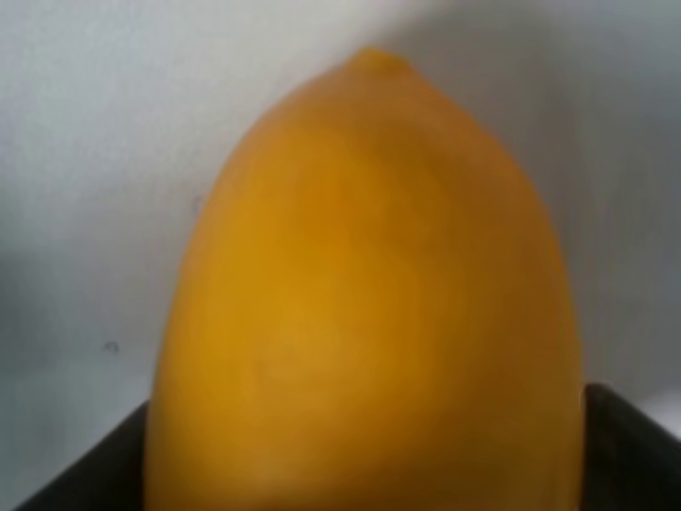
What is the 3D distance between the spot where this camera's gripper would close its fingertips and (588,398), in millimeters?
41

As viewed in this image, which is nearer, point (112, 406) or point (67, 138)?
point (67, 138)

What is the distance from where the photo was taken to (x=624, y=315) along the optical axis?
126 mm

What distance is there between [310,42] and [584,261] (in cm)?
6.4

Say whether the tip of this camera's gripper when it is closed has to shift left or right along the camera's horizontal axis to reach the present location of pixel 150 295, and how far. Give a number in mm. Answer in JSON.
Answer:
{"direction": "left", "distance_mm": 39}

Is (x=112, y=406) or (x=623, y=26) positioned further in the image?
(x=112, y=406)

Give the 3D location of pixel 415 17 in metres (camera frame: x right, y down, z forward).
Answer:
(0.011, -0.037, 0.099)

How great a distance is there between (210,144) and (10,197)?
0.03 metres

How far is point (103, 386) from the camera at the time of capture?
4.93 inches

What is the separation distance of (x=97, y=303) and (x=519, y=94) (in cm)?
8.1

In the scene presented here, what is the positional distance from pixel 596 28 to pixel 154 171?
7.4 centimetres

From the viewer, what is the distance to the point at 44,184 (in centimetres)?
10.7

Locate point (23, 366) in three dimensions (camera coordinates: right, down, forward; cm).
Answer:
(-5.9, 2.0, 12.0)

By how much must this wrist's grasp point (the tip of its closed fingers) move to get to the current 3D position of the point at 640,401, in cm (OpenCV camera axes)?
(5.8, 0.0, 1.2)

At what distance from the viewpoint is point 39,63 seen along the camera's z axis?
0.10 m

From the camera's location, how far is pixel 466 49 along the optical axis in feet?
0.34

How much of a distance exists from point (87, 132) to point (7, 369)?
49 mm

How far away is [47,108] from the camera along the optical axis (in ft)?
0.33

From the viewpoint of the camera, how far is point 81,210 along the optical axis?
10.9 centimetres

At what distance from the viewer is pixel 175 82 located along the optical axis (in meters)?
0.10

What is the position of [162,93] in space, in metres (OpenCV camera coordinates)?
(-0.029, -0.026, 0.102)

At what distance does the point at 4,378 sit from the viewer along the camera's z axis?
12.1 centimetres
